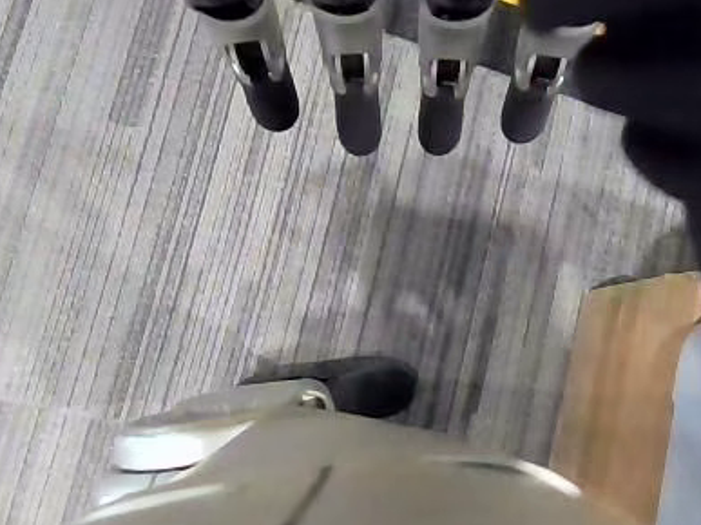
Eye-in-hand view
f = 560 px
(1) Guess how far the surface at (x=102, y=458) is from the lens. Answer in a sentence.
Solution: From where the picture was taken, the surface at (x=102, y=458) is about 559 mm away.
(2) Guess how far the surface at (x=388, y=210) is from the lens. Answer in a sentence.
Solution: From where the picture was taken, the surface at (x=388, y=210) is about 627 mm away.
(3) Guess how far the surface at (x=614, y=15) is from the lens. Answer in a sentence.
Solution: From where the picture was taken, the surface at (x=614, y=15) is about 64 mm away.
